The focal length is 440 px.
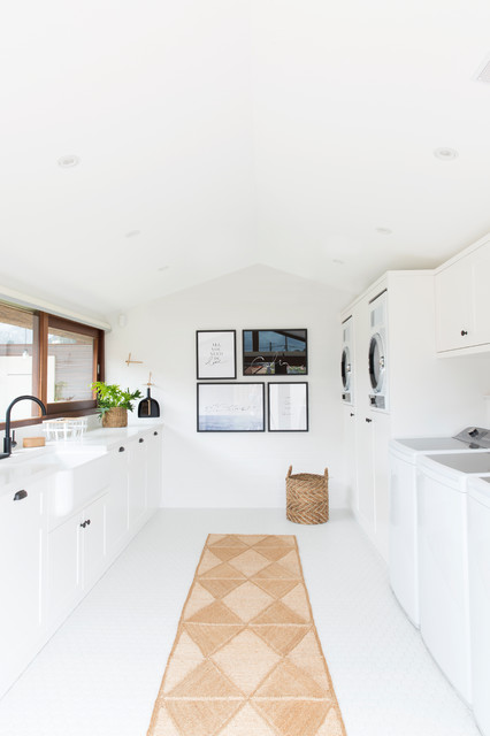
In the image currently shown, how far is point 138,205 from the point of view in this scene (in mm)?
2611

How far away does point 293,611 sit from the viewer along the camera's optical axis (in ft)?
8.03

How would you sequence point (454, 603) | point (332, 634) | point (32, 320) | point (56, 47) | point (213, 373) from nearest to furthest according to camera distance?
point (56, 47)
point (454, 603)
point (332, 634)
point (32, 320)
point (213, 373)

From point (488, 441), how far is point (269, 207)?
6.76 ft

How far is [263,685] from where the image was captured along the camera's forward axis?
1.84m

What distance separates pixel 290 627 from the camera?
2287 millimetres

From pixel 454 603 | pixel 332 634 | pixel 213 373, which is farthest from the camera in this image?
pixel 213 373

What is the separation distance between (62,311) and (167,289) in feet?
3.88

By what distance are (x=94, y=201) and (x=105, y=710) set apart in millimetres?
2345

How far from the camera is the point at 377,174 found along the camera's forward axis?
2258 millimetres

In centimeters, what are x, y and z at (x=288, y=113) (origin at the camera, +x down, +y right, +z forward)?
(-117, 20, 203)

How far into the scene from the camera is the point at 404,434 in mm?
2832

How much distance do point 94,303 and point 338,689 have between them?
349 centimetres

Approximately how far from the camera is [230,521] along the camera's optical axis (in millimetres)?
4062

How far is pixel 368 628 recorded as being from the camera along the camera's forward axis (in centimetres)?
227

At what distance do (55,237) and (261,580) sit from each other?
248 centimetres

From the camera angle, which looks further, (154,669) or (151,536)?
(151,536)

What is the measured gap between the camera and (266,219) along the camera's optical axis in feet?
11.0

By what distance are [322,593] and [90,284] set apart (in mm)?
2825

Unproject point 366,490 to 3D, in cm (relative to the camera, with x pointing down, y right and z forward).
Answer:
(101, 100, 365)

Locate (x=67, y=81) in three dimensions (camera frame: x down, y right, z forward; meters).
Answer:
(-1.03, -0.64, 1.58)

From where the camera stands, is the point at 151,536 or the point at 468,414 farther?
the point at 151,536

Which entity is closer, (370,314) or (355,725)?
(355,725)
